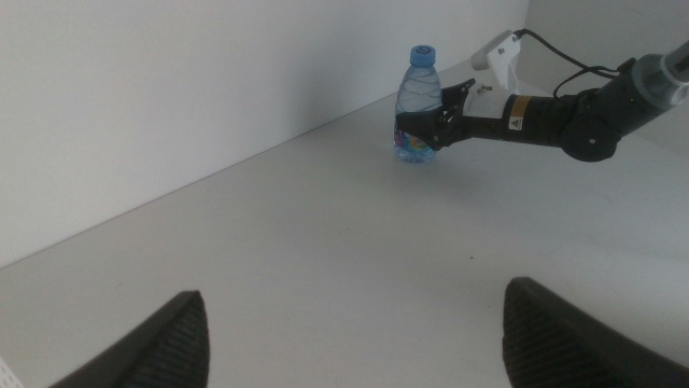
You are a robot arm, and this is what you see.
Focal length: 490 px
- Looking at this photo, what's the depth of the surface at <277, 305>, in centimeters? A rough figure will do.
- 56 centimeters
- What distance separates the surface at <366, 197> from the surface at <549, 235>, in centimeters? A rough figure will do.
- 24 centimeters
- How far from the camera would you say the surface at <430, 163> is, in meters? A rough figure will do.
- 0.74 meters
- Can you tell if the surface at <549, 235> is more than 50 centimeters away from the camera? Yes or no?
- yes
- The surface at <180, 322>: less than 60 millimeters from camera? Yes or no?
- no
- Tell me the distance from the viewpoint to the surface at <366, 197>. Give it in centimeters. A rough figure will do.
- 69 centimeters
